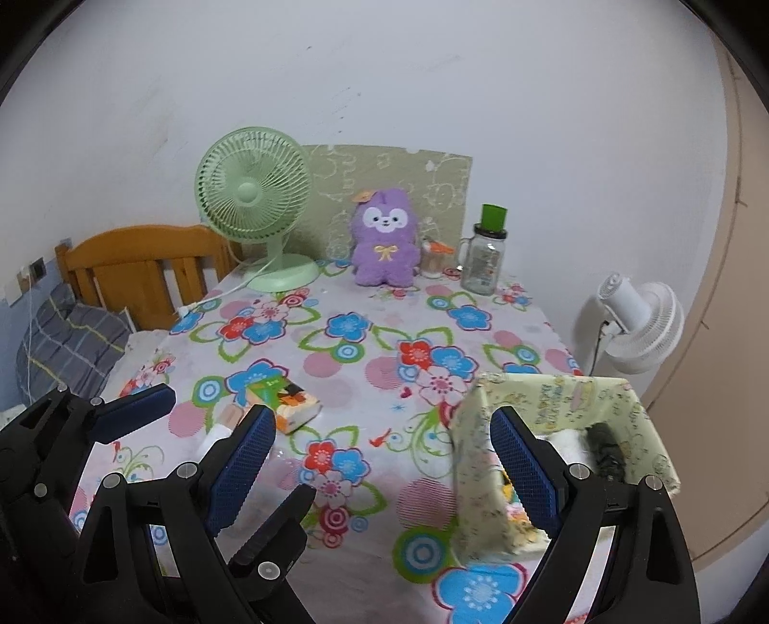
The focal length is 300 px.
Would shoving the green desk fan near column 252, row 180 rightward bring it closer to the middle of the picture?

yes

If the purple plush toy near column 385, row 256 got shoved toward the green desk fan near column 252, row 180, would it move to the right from the camera's view?

no

